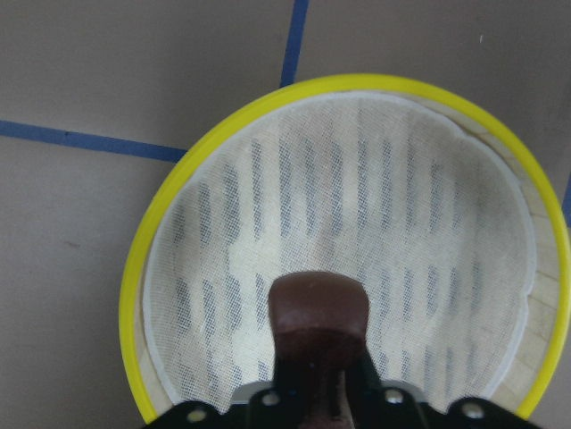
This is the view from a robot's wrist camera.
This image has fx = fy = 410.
Question: Can you tell how far the spot at pixel (37, 383) is from the camera?
(A) 45cm
(B) 30cm
Answer: (B)

Question: As seen in the photo, which lies farther from the camera: the spot at pixel (458, 105) or the spot at pixel (6, 263)?
(A) the spot at pixel (6, 263)
(B) the spot at pixel (458, 105)
Answer: (A)

Question: Is the spot at pixel (542, 47) more distant from the camera than 13cm?
(A) Yes
(B) No
Answer: (A)

Question: Estimate, in the real 3D scene, the distance from the spot at pixel (458, 105) to the spot at pixel (336, 88).
(A) 6cm
(B) 3cm
Answer: (A)

Question: Distance from camera to the spot at pixel (144, 45): does it exceed 20cm?
(A) No
(B) Yes
Answer: (B)

